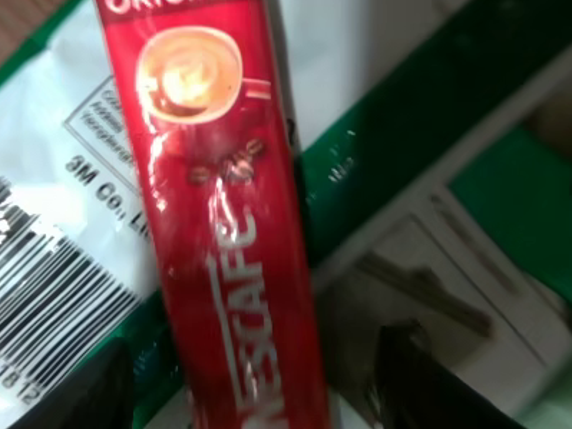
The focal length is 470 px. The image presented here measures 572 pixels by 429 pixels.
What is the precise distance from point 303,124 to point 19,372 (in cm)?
7.5

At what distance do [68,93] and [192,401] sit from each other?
64 millimetres

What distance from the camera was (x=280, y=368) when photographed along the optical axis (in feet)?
0.30

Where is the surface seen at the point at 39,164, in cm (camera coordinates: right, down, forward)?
(-4.6, -0.9, 8.3)

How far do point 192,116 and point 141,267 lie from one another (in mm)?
32

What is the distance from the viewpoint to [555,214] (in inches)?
3.94

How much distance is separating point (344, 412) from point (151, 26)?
3.46 inches

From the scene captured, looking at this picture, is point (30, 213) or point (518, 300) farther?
point (518, 300)

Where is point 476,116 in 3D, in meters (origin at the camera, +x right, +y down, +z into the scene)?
(0.037, -0.019, 0.095)

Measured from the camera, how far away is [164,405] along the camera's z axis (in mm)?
96

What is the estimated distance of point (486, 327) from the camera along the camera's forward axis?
10.5cm

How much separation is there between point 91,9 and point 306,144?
1.89 inches

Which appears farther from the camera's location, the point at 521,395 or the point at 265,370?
the point at 521,395

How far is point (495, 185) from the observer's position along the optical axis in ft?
0.32

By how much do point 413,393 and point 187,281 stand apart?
0.04 m

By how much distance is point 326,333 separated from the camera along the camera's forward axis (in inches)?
3.97

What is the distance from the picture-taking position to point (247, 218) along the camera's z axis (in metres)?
0.08

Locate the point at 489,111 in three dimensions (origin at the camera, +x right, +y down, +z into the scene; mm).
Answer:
(40, -20, 95)

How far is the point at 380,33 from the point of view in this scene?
0.09m

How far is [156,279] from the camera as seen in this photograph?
0.295 feet
